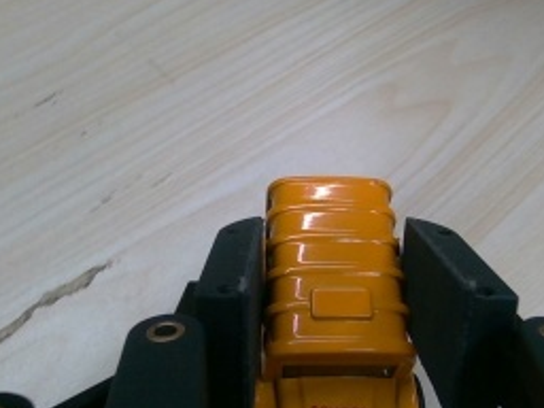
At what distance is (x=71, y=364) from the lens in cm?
13.8

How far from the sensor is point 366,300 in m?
0.080

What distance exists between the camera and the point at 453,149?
0.174 metres

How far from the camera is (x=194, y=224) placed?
161 millimetres

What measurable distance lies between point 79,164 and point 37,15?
9.4cm

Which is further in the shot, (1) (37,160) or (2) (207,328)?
(1) (37,160)

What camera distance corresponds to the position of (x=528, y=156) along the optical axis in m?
0.171

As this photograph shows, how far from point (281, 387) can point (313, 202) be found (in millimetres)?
36

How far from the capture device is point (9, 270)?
15.5 centimetres

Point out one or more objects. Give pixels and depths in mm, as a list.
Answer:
- orange toy school bus (330, 311): 79 mm

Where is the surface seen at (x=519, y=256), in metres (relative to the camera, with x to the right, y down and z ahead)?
(0.083, 0.017, 0.150)

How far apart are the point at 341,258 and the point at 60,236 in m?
0.113

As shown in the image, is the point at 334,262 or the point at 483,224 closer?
the point at 334,262

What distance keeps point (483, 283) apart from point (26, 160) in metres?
0.168

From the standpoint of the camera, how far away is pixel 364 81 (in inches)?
7.62

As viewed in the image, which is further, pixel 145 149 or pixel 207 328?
pixel 145 149

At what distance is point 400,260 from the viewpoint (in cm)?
9.2

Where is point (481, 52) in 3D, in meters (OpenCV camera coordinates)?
(0.092, -0.066, 0.200)
